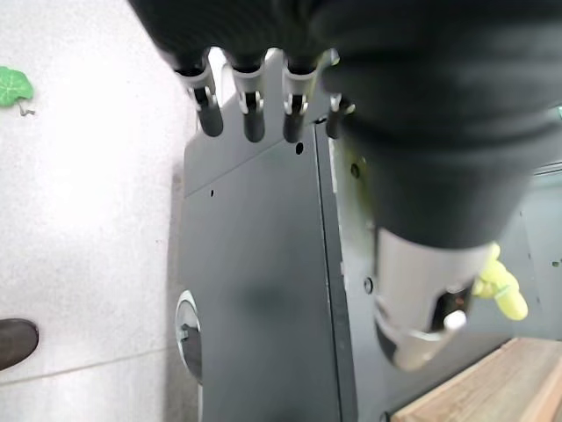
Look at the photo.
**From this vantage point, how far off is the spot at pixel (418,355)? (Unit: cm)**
9.0 cm

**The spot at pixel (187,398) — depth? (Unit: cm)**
50.2 cm

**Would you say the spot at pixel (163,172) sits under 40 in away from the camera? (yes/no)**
Yes

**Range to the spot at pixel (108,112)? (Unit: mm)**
520 mm

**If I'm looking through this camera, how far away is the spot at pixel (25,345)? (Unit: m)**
0.387 m

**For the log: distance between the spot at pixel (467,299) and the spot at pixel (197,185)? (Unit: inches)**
16.9 in

